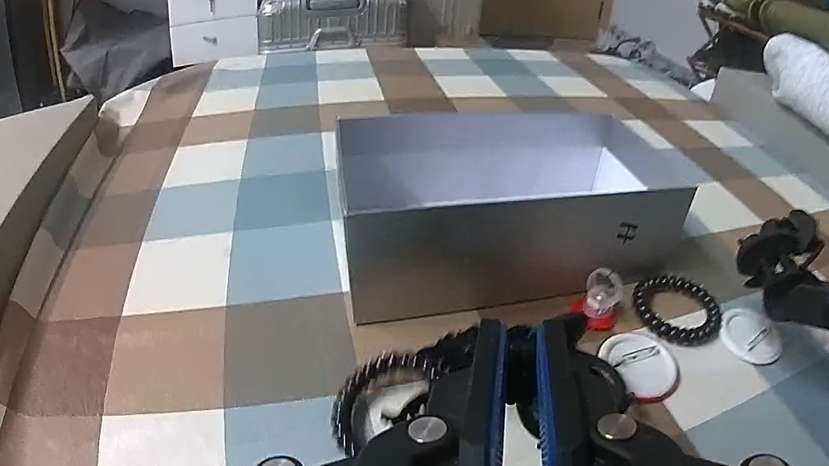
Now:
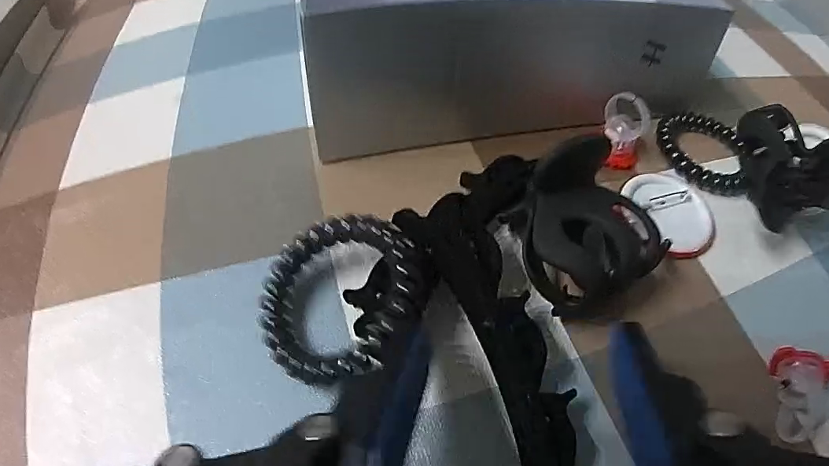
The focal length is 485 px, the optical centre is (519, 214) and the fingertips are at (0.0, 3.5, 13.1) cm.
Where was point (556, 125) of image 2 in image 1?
[548, 294]
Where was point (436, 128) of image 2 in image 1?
[450, 299]
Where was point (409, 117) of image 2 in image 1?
[428, 291]
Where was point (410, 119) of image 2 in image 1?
[429, 292]
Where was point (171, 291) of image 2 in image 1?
[233, 417]
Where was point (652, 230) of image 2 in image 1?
[620, 384]
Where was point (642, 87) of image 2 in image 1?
[620, 259]
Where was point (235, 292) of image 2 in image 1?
[293, 421]
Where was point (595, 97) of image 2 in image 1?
[580, 270]
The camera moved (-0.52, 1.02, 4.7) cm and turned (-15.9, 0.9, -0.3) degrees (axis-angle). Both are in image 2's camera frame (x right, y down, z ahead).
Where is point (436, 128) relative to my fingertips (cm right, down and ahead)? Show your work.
Same point in image 1: (450, 299)
Lens distortion: too large to triangulate
Estimated depth ≈ 18.2 cm
Right of the camera = (x - centre x) * depth / focal length = (436 - 519) * 18.2 / 485 = -3.1 cm
Down from the camera = (y - centre y) * depth / focal length = (128 - 214) * 18.2 / 485 = -3.2 cm
Offset = (right, down, depth) - fingertips = (-3.1, -3.2, 18.2) - (0.0, 3.5, 13.1) = (-3.1, -6.7, 5.1) cm
Between the fingers? no
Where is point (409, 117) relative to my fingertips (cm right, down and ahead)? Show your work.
Same point in image 1: (428, 291)
Lens distortion: too large to triangulate
Estimated depth ≈ 17.3 cm
Right of the camera ≈ -4.1 cm
Down from the camera ≈ -3.6 cm
Offset = (right, down, depth) - fingertips = (-4.1, -3.6, 17.3) - (0.0, 3.5, 13.1) = (-4.1, -7.1, 4.2) cm
Between the fingers? no
